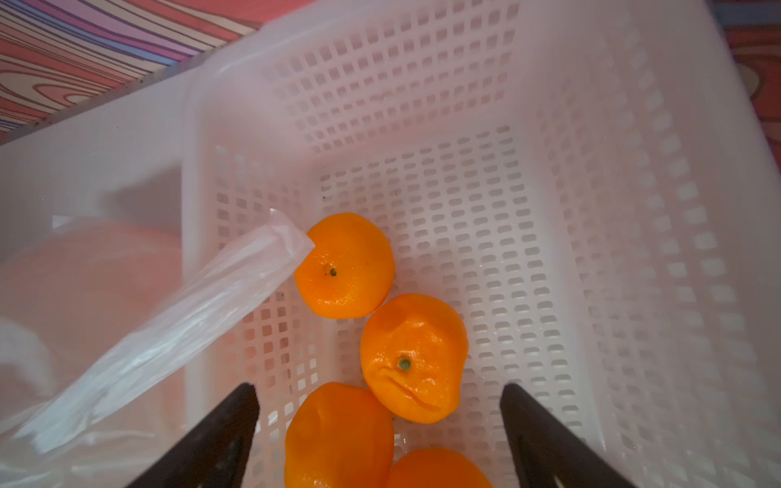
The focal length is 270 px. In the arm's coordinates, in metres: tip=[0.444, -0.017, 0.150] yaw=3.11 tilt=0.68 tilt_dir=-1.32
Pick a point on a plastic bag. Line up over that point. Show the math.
Plastic bag: at (261, 258)
Where the gripper would land: (406, 355)
Gap right in the picture ≈ -0.052 m
Gap up in the picture ≈ 0.047 m
Picture right, in the arm's axes = (cos(yaw), sin(yaw)) = (cos(3.11), sin(3.11)) = (-1.000, 0.032)
Picture up, in the arm's axes = (-sin(yaw), cos(yaw)) = (-0.032, -1.000)
Move = gap right × picture right + gap up × picture up = -0.052 × (-1.000, 0.032) + 0.047 × (-0.032, -1.000) = (0.050, -0.049) m
New position = tip + move = (0.444, -0.017) + (0.050, -0.049) = (0.494, -0.066) m
Distance to move = √(0.050² + (-0.049)²) = 0.070 m
Lined up before the move (within 0.02 m)? 0.070 ≥ 0.02, so no
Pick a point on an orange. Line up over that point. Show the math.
Orange: at (413, 341)
Where the gripper would land: (406, 355)
Gap right in the picture ≈ 0.005 m
Gap up in the picture ≈ 0.008 m
Picture right, in the arm's axes = (cos(yaw), sin(yaw)) = (cos(3.11), sin(3.11)) = (-1.000, 0.032)
Picture up, in the arm's axes = (-sin(yaw), cos(yaw)) = (-0.032, -1.000)
Move = gap right × picture right + gap up × picture up = 0.005 × (-1.000, 0.032) + 0.008 × (-0.032, -1.000) = (-0.005, -0.008) m
New position = tip + move = (0.444, -0.017) + (-0.005, -0.008) = (0.439, -0.025) m
Distance to move = √((-0.005)² + (-0.008)²) = 0.009 m
Lined up before the move (within 0.02 m)? 0.009 < 0.02, so yes
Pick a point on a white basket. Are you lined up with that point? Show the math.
White basket: at (541, 138)
Where the gripper would land: (406, 355)
Gap right in the picture ≈ 0.100 m
Gap up in the picture ≈ 0.147 m
Picture right, in the arm's axes = (cos(yaw), sin(yaw)) = (cos(3.11), sin(3.11)) = (-1.000, 0.032)
Picture up, in the arm's axes = (-sin(yaw), cos(yaw)) = (-0.032, -1.000)
Move = gap right × picture right + gap up × picture up = 0.100 × (-1.000, 0.032) + 0.147 × (-0.032, -1.000) = (-0.105, -0.144) m
New position = tip + move = (0.444, -0.017) + (-0.105, -0.144) = (0.339, -0.161) m
Distance to move = √((-0.105)² + (-0.144)²) = 0.178 m
Lined up (within 0.02 m)? 0.178 ≥ 0.02, so no
